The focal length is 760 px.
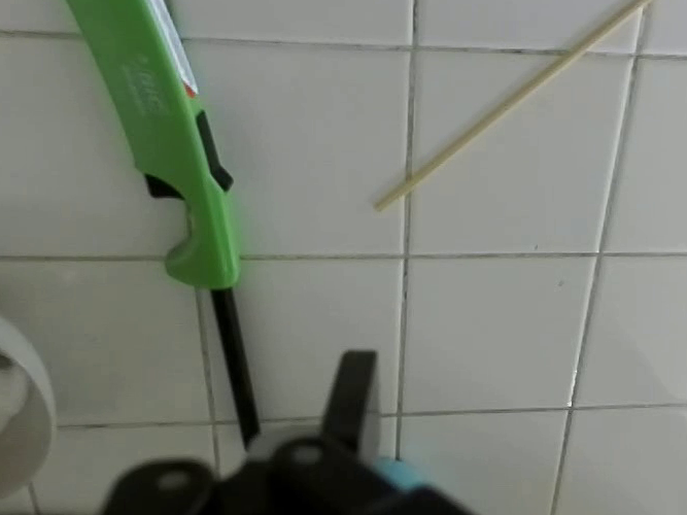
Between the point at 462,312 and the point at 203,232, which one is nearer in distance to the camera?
the point at 203,232

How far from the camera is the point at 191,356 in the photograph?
44.6 cm

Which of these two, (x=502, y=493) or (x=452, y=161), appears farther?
(x=502, y=493)

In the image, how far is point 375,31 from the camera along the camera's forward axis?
0.364 metres

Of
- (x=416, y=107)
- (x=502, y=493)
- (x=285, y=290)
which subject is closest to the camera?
(x=416, y=107)

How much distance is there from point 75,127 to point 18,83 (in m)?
0.030

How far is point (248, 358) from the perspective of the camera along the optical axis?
0.448 m

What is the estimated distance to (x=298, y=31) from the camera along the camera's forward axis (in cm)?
36.5

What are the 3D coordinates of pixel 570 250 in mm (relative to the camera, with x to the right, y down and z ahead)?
(129, -4, 418)

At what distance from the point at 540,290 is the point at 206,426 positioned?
0.218 m

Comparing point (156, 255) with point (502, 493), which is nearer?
point (156, 255)

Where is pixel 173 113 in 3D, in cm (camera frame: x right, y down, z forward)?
(-7.5, -6.4, 35.7)

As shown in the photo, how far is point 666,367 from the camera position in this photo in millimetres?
458

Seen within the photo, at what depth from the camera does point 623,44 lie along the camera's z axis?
1.202ft

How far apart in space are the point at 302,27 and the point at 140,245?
0.143 m

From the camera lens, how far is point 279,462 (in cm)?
11.4

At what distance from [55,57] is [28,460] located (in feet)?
0.686

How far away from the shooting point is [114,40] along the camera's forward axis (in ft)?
1.129

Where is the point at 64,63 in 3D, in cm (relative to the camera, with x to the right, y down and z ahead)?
(-12.6, -8.9, 37.2)

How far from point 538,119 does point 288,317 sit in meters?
0.176

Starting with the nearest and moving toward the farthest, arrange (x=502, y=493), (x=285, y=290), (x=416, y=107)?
(x=416, y=107) < (x=285, y=290) < (x=502, y=493)

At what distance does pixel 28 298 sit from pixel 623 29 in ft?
1.110

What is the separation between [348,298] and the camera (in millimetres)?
430
